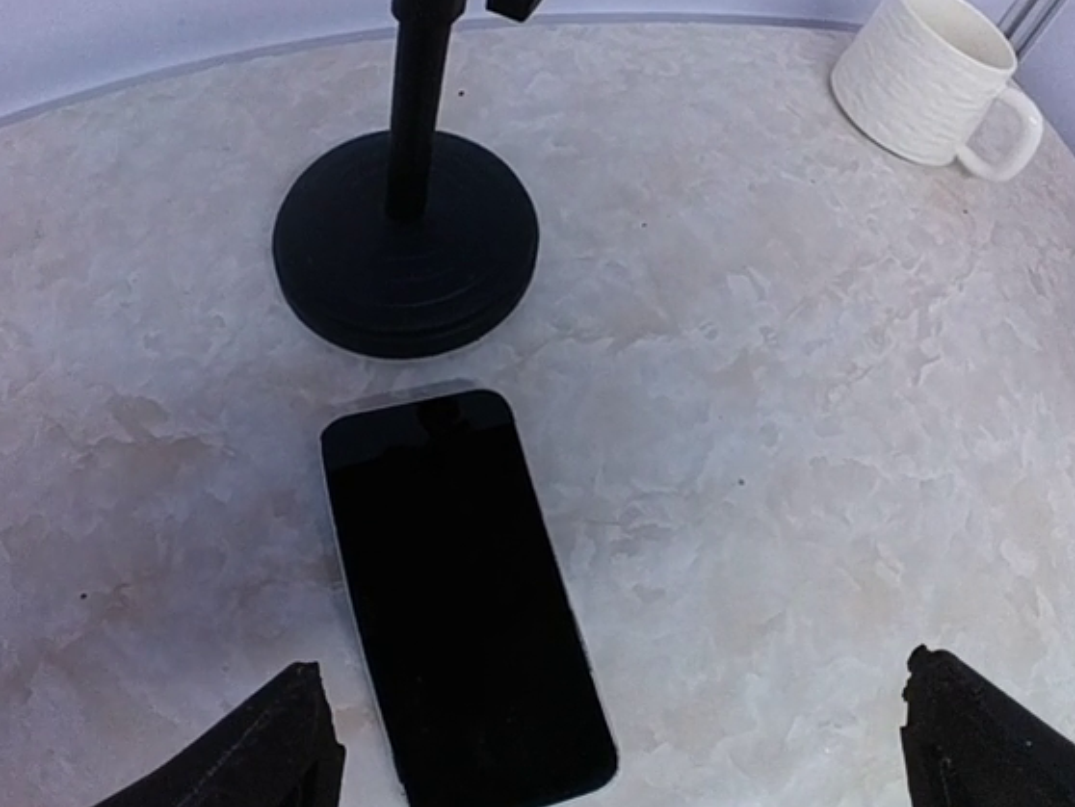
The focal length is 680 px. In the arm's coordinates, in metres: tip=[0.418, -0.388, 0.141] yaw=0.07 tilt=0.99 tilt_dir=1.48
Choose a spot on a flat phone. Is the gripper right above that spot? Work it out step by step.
Flat phone: pixel (467, 598)
Spot straight below the gripper: (528, 712)
Offset right in the image ≈ -0.021 m
Offset up in the image ≈ 0.037 m
Image right, in the arm's axes = (cos(yaw), sin(yaw)) = (cos(0.07), sin(0.07)) = (0.998, 0.070)
Image up, in the arm's axes = (-sin(yaw), cos(yaw)) = (-0.070, 0.998)
Move = offset right * image right + offset up * image up = -0.021 * (0.998, 0.070) + 0.037 * (-0.070, 0.998) = (-0.024, 0.035) m
New position = tip + move = (0.418, -0.388) + (-0.024, 0.035) = (0.394, -0.353) m
Distance to move = sqrt((-0.024)^2 + 0.035^2) = 0.042 m
Lined up (within 0.02 m)? 0.042 >= 0.02, so no
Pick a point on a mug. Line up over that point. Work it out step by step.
Mug: pixel (927, 68)
Spot straight below the gripper: (528, 712)
Offset right in the image ≈ 0.199 m
Offset up in the image ≈ 0.306 m
Image right, in the arm's axes = (cos(yaw), sin(yaw)) = (cos(0.07), sin(0.07)) = (0.998, 0.070)
Image up, in the arm's axes = (-sin(yaw), cos(yaw)) = (-0.070, 0.998)
Move = offset right * image right + offset up * image up = 0.199 * (0.998, 0.070) + 0.306 * (-0.070, 0.998) = (0.177, 0.319) m
New position = tip + move = (0.418, -0.388) + (0.177, 0.319) = (0.595, -0.069) m
Distance to move = sqrt(0.177^2 + 0.319^2) = 0.365 m
Lined up before moving (within 0.02 m)? 0.365 >= 0.02, so no
